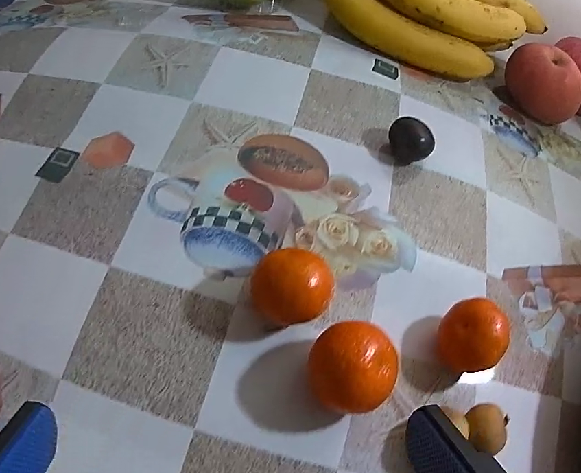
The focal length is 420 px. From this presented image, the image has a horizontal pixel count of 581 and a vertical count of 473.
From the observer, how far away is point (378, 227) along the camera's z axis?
9.23 inches

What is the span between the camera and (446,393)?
0.194 meters

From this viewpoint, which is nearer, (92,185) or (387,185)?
(92,185)

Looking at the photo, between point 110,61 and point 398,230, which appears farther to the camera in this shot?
point 110,61

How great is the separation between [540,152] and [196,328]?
298mm

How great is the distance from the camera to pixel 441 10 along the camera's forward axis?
11.21 inches

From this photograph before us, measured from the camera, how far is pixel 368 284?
217 mm

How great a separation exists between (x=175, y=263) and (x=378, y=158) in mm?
142

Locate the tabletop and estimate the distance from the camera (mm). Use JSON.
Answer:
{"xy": [97, 279], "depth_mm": 194}

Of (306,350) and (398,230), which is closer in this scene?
(306,350)

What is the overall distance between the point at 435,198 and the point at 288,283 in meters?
0.128

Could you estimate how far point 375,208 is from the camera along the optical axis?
24.2 centimetres

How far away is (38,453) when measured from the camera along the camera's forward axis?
8.1 centimetres

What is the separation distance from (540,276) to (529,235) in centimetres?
3.0

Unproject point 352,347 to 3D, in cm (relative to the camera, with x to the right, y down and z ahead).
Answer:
(2.5, 4.3, 16.2)

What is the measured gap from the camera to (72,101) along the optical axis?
249 mm

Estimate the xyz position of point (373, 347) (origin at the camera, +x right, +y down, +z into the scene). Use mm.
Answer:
(34, 44, 164)

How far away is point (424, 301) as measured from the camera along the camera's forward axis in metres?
0.217
